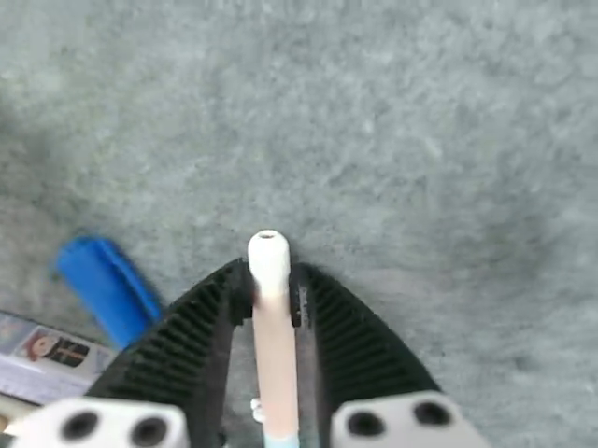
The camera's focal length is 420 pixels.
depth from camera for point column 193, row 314 about 10.3 cm
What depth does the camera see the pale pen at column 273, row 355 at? about 12.5 cm
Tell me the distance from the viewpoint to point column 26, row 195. about 12.0 cm
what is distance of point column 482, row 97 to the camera about 10.1 cm
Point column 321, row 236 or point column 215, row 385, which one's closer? point column 215, row 385
